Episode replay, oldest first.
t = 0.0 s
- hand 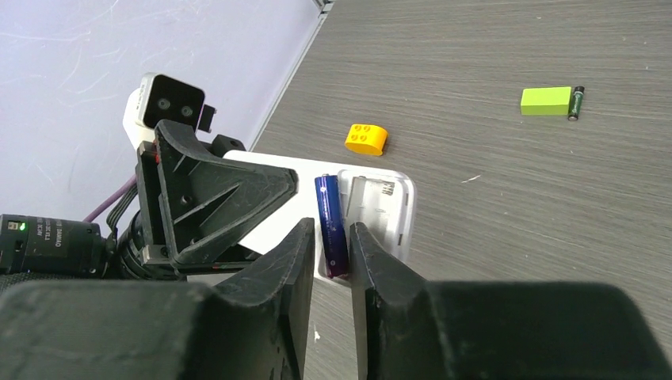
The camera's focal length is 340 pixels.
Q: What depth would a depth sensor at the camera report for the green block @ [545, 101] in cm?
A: 40.5 centimeters
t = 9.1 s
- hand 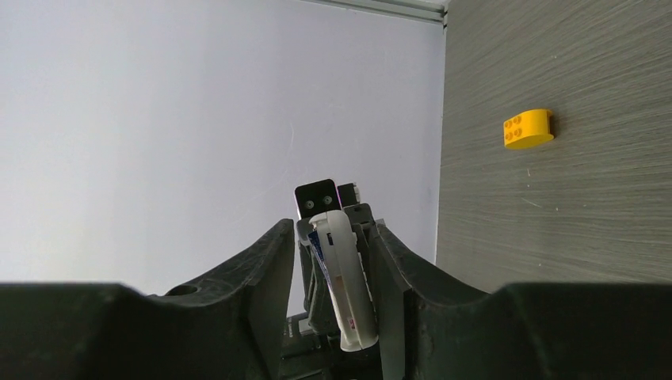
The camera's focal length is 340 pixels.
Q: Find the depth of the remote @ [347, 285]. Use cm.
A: 12.5 centimeters
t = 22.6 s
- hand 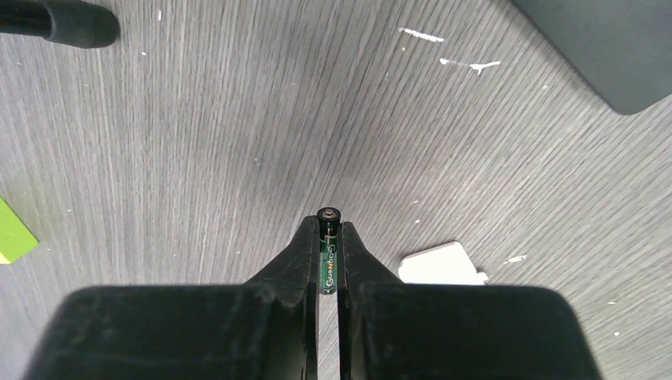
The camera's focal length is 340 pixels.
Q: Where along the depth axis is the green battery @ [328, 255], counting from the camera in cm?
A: 12.8 centimeters
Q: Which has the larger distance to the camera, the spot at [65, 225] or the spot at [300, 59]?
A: The spot at [65, 225]
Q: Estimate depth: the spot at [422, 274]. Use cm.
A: 18.2 centimeters
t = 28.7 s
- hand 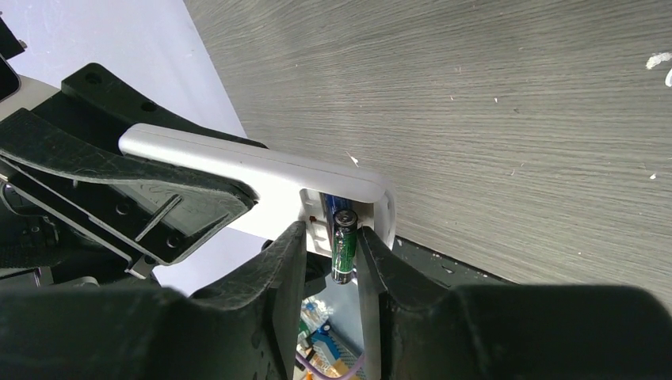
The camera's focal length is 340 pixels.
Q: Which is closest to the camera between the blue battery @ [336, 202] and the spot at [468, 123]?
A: The blue battery @ [336, 202]
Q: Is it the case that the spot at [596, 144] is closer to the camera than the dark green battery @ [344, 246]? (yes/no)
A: No
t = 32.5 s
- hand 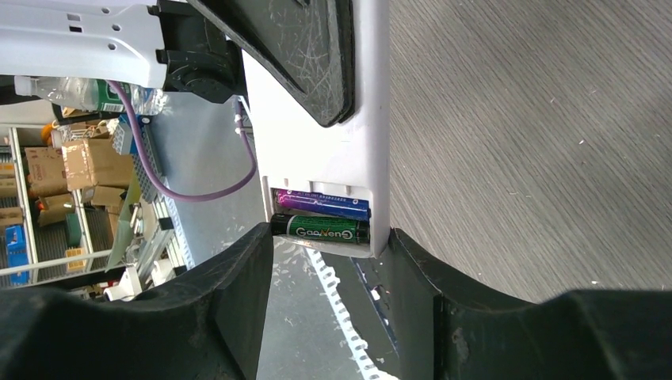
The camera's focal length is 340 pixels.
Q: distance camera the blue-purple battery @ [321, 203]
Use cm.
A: 13.6 centimeters
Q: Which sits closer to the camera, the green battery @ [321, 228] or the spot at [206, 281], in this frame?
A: The spot at [206, 281]
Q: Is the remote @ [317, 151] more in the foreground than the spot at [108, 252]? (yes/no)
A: Yes
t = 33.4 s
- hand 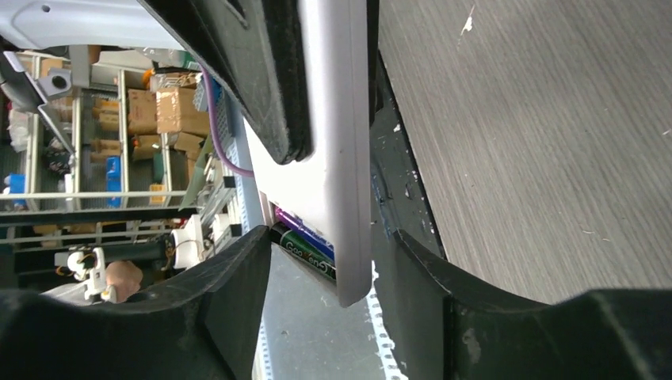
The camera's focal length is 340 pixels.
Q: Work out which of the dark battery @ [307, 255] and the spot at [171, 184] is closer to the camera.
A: The dark battery @ [307, 255]
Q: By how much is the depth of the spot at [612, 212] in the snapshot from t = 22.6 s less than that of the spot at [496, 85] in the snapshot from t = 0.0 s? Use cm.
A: 32.9 centimeters
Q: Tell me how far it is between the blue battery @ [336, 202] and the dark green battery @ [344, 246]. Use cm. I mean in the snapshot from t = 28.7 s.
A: 1.8 centimeters
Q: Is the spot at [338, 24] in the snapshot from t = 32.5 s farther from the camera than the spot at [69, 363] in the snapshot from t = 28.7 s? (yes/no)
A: Yes
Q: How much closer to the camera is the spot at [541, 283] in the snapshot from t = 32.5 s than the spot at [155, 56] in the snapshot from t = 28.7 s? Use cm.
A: 35.0 centimeters
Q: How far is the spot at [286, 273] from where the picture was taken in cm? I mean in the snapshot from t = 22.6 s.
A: 8.7 centimeters
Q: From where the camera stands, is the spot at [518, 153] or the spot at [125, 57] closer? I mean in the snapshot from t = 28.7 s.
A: The spot at [518, 153]
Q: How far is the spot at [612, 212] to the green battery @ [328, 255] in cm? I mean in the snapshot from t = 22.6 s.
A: 11.9 centimeters
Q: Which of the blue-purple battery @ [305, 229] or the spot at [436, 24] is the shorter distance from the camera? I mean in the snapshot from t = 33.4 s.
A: The blue-purple battery @ [305, 229]
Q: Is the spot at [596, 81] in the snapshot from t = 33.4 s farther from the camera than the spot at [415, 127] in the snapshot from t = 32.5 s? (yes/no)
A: No
